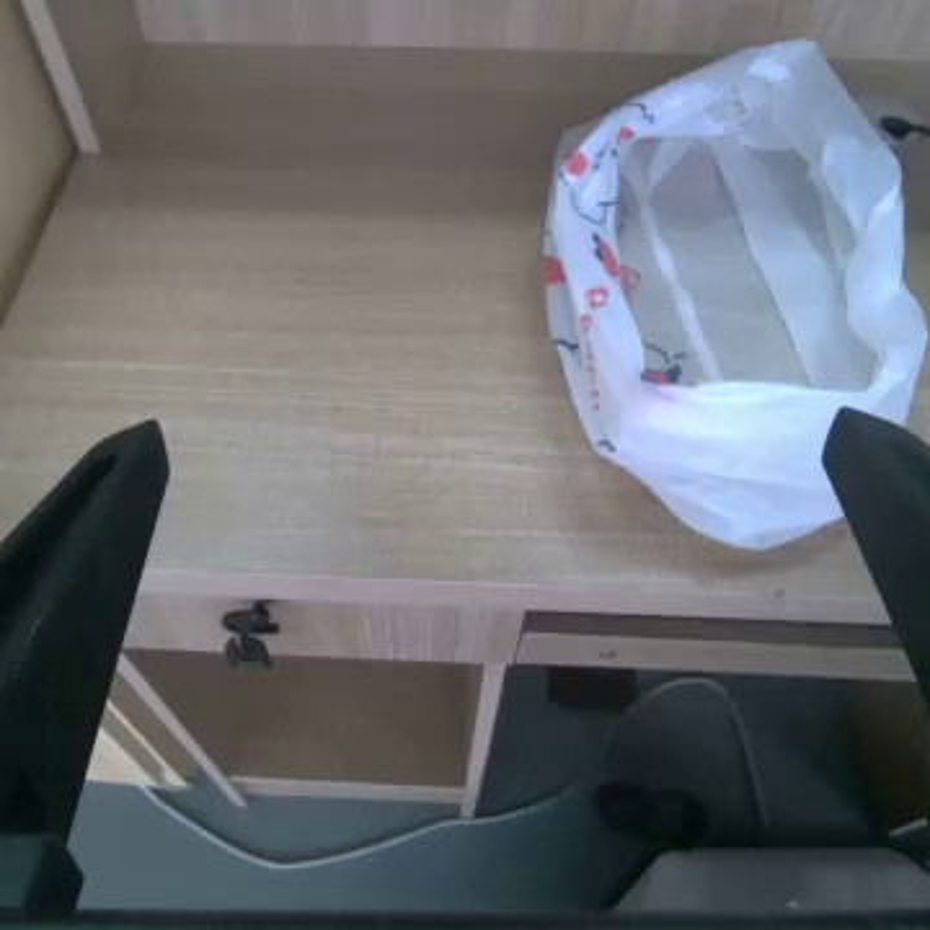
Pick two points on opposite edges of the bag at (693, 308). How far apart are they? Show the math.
Real size ≈ 20.8 cm
Edges: (554, 333), (901, 273)
Size in the image = √((901 − 554)² + (333 − 273)²) = 352 px
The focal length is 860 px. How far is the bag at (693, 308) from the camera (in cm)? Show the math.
Depth = focal length × real size ÷ size in the image = 860 × 20.8 ÷ 352 = 50.8 cm
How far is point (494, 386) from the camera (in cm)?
49.5
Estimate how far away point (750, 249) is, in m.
0.555
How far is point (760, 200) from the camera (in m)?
0.576
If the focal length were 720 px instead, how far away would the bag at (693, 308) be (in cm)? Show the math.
Depth = focal length × real size ÷ size in the image = 720 × 20.8 ÷ 352 = 42.5 cm
